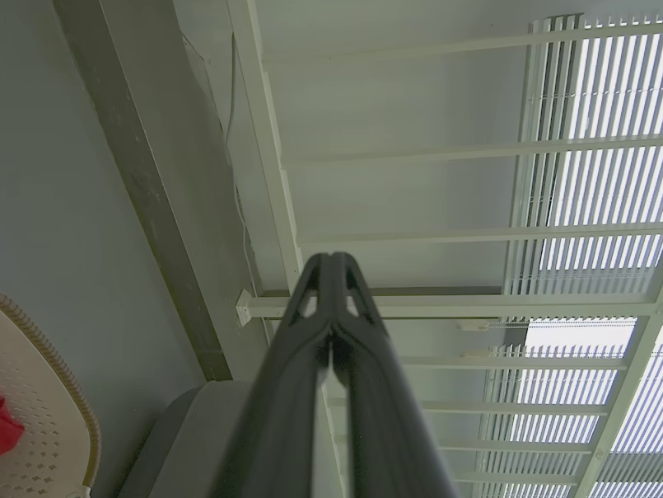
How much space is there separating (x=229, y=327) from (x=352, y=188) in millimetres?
486

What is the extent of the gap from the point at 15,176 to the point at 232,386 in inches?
19.50

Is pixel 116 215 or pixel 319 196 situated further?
pixel 319 196

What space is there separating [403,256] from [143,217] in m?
0.689

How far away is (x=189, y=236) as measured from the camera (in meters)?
0.801

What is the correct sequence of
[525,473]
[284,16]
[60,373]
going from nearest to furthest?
[60,373] → [284,16] → [525,473]

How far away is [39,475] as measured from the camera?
16.83 inches

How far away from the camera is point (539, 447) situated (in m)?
1.254

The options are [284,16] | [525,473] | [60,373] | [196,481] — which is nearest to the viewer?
[60,373]

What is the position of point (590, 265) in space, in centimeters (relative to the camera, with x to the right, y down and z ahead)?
(64.6, 4.2, 101.9)

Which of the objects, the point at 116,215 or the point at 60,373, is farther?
the point at 116,215

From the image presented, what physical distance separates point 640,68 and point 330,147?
2.210 ft

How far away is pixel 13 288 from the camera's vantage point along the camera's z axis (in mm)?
492

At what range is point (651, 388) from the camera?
1.229 metres

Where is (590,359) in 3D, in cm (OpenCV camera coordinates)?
(68.8, 29.5, 108.4)

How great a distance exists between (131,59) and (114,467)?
2.218 ft

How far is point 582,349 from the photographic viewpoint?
111.1cm

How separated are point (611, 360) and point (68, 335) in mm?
1236

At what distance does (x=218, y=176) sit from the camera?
3.104 ft

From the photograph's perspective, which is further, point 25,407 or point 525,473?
point 525,473

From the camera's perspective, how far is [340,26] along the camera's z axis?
858 millimetres

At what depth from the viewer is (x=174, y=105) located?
2.489 ft

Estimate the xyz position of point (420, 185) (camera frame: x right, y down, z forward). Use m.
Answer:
(0.233, -0.167, 1.073)
